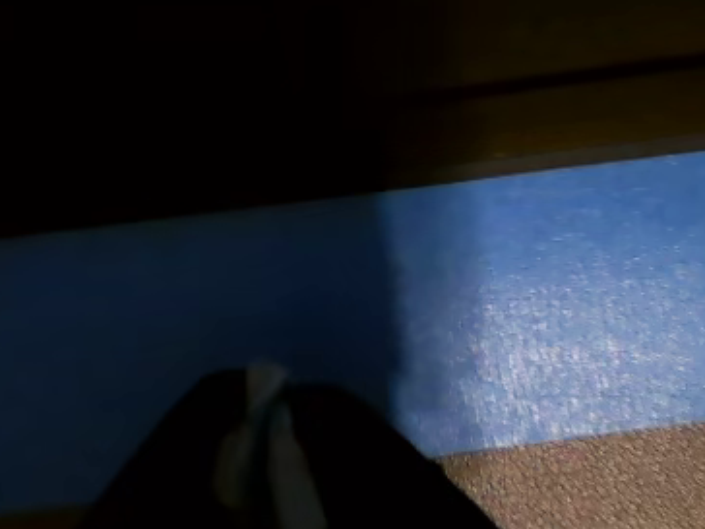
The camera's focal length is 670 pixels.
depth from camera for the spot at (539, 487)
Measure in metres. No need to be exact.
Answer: About 0.12 metres
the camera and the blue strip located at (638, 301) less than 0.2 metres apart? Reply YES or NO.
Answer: YES
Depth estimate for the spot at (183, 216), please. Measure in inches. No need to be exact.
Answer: About 4 inches
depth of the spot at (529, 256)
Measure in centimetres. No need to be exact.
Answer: About 11 centimetres
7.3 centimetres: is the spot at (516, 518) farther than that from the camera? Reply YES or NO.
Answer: YES
